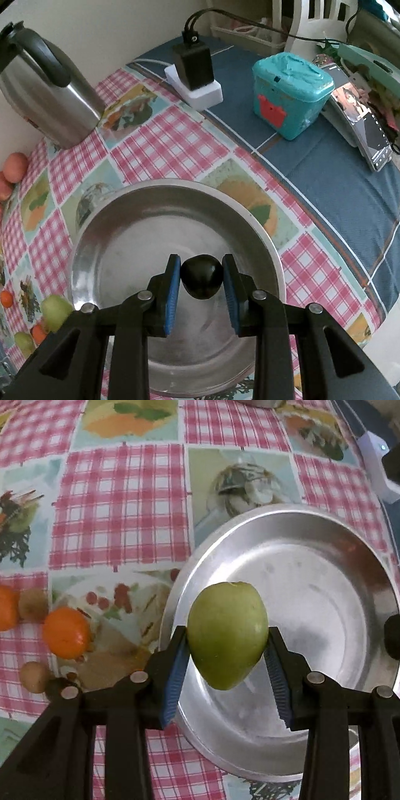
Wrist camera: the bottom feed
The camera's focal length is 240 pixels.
<question>For my lab report, what is the width of the green apple at [228, 634]? No need to be exact. Tell me briefly.</question>
<answer>For the green apple at [228, 634], the width is 4 centimetres.</answer>
<question>Is it the green apple at [228, 634] or the round metal tray at [328, 576] that's farther from the camera? Answer in a sentence.</question>
<answer>Comparing the round metal tray at [328, 576] and the green apple at [228, 634], the more distant object is the round metal tray.</answer>
